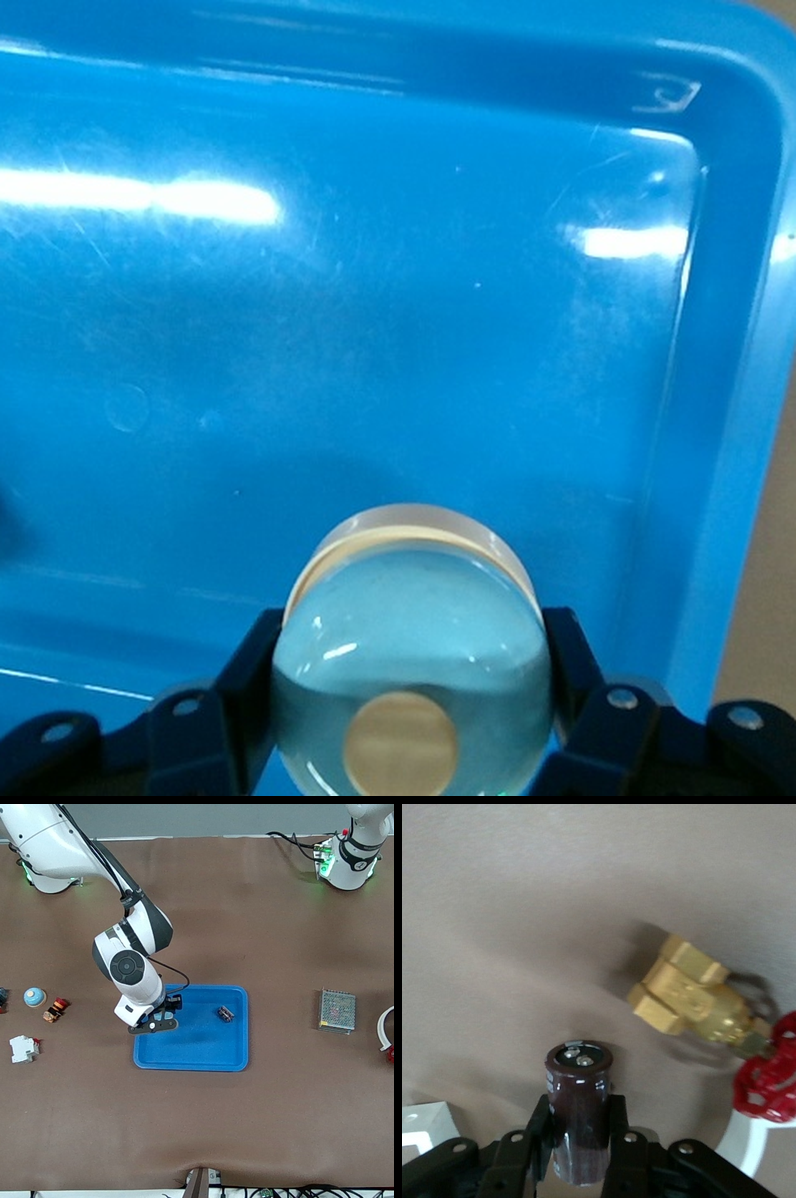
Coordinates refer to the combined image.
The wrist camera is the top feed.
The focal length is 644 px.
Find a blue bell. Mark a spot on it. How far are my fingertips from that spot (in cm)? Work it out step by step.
Where the fingertips would meet: pixel (417, 634), depth ≈ 16.4 cm
Blue bell: pixel (413, 652), depth ≈ 11.8 cm
Ahead = object depth - fingertip depth = 11.8 - 16.4 = -4.6 cm
Right of the fingertips ≈ 0.2 cm
Down from the fingertips ≈ -1.3 cm
Distance = √(ahead² + right² + down²) = √((-4.6)² + 0.2² + (-1.3)²) = 4.8 cm
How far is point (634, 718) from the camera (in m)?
0.107
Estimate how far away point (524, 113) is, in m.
0.186
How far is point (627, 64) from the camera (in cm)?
16.1
